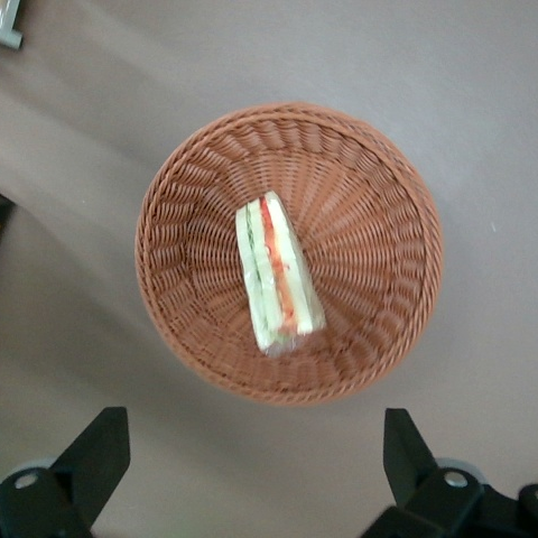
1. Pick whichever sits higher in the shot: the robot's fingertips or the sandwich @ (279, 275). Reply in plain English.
The sandwich @ (279, 275) is higher in the shot.
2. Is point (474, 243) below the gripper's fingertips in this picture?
No.
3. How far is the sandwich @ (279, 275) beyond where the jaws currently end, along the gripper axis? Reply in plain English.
Projected onto the approach axis, the distance from the fingertips to the sandwich @ (279, 275) comes to 22 centimetres.
